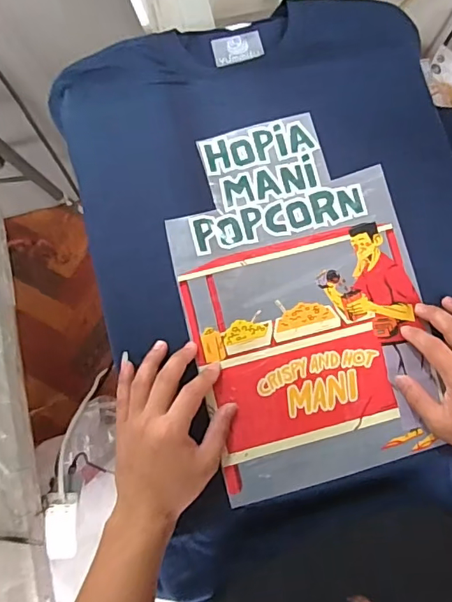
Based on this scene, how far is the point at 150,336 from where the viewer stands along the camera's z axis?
52.3 cm

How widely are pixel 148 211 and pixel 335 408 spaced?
0.962 ft

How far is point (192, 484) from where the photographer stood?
45.6 cm

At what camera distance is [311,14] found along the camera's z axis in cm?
58.4

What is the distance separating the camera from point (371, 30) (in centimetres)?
57.0

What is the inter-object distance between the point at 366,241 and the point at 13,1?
725mm

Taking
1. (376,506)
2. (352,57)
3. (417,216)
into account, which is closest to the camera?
(376,506)

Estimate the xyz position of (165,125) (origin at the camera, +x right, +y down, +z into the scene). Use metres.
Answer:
(-0.063, -0.201, 0.575)

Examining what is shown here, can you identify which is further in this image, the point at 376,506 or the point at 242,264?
the point at 242,264

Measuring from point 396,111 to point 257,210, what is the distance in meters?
0.20

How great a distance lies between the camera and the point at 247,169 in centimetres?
54.5

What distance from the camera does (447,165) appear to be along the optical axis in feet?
1.70

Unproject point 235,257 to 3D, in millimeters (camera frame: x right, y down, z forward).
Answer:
(15, -47, 527)

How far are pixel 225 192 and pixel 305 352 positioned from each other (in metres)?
0.20

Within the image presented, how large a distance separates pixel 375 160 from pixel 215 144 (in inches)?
7.09

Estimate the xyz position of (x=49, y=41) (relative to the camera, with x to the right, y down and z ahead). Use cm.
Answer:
(-30.2, -46.3, 93.4)

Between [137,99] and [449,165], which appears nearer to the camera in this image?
[449,165]

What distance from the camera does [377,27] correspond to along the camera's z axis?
572mm

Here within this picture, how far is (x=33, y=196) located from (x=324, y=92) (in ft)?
4.07

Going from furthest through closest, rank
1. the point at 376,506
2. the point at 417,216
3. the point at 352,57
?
the point at 352,57, the point at 417,216, the point at 376,506

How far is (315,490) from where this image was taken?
47.6cm

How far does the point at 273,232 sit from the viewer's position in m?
0.53
